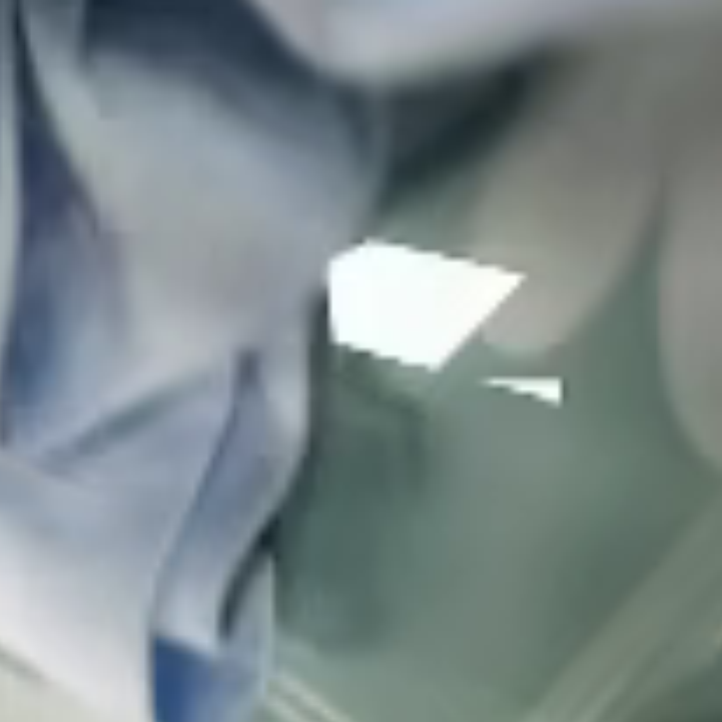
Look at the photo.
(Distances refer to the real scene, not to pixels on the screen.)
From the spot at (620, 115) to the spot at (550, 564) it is 2 in.
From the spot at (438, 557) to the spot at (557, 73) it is 2 in.
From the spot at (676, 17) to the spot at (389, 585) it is 3 in.
